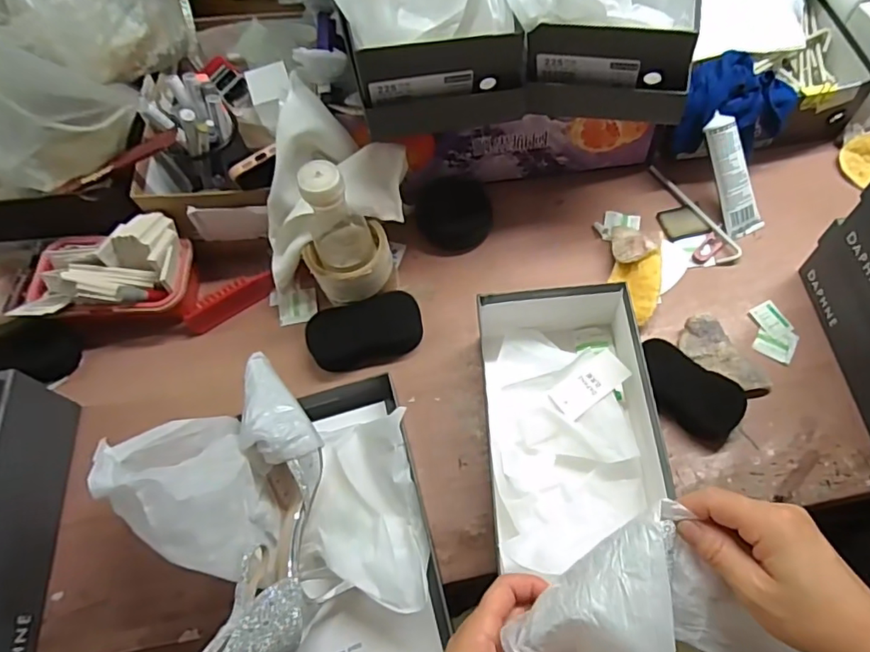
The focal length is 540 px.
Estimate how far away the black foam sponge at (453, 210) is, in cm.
69.1
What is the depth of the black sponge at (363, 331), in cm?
61.0
